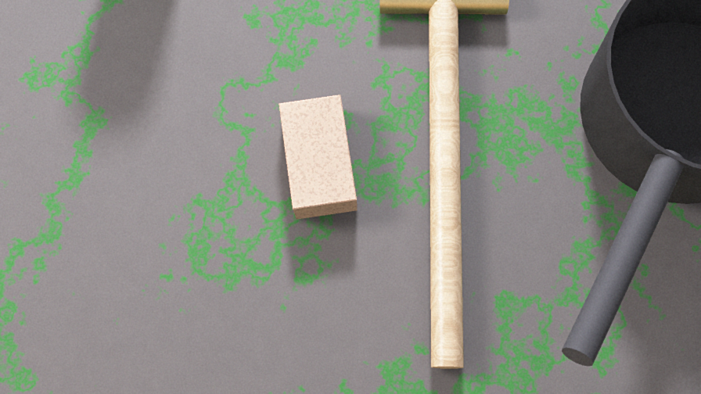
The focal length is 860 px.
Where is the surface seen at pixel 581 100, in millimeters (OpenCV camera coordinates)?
(195, -82, 730)

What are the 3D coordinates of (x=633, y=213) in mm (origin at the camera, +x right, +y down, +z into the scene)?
(198, 11, 607)

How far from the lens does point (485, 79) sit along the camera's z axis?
2.438 feet

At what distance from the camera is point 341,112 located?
2.300 feet

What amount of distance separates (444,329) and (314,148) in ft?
0.578

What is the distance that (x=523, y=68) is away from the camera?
74.5cm

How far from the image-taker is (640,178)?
687mm

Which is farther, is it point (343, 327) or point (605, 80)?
point (343, 327)

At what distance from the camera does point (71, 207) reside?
721 millimetres

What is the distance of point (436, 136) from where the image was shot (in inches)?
27.80

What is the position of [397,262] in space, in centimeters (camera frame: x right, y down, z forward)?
(3.8, 5.3, 70.3)

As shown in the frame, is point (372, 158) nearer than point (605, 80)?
No

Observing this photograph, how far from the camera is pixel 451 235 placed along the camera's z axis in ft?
2.237

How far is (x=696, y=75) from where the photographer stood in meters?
0.736

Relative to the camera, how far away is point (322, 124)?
2.292 feet

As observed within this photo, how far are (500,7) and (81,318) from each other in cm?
43.4

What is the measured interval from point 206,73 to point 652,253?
1.321 ft

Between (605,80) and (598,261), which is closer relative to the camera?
(605,80)

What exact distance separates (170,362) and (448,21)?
0.362 metres

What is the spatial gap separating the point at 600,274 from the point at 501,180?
0.154 metres

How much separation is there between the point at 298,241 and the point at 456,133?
15.7 centimetres
